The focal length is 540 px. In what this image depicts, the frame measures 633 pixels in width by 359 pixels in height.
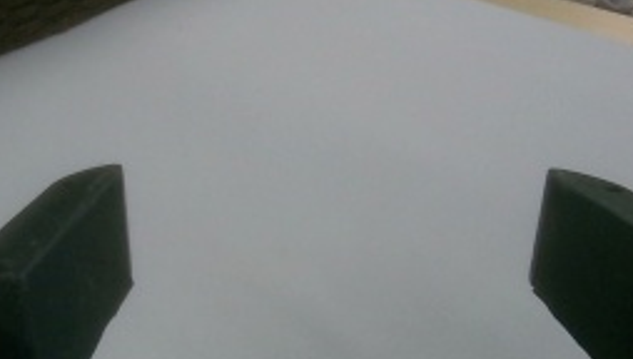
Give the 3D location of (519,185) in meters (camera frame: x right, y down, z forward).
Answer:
(0.102, 0.003, 0.280)

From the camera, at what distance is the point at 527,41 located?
1.280ft

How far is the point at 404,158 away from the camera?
0.295 metres

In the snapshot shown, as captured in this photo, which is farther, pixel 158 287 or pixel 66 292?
pixel 158 287

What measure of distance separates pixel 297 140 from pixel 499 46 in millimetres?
175

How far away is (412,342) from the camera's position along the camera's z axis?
8.45 inches

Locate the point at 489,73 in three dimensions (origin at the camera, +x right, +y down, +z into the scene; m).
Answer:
(0.112, -0.069, 0.359)

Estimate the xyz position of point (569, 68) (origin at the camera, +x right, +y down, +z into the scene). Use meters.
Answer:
(0.165, -0.073, 0.363)

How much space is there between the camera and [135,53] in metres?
0.372

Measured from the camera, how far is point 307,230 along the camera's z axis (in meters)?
0.255

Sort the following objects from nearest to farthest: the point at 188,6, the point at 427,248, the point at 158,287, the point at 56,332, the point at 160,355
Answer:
the point at 56,332 < the point at 160,355 < the point at 158,287 < the point at 427,248 < the point at 188,6

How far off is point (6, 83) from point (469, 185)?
29.6 centimetres

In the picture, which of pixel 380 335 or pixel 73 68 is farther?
pixel 73 68

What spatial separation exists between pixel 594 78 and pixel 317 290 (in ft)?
0.796

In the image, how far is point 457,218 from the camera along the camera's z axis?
0.863 ft

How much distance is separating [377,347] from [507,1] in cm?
36.1

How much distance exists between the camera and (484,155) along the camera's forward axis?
0.297 meters

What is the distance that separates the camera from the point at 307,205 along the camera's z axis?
26.7 cm

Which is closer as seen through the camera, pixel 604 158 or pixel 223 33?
pixel 604 158

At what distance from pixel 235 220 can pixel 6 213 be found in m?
0.115

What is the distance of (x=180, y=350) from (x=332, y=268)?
72 millimetres

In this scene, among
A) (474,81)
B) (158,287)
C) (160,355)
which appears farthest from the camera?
(474,81)

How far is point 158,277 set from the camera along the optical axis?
23.3 cm
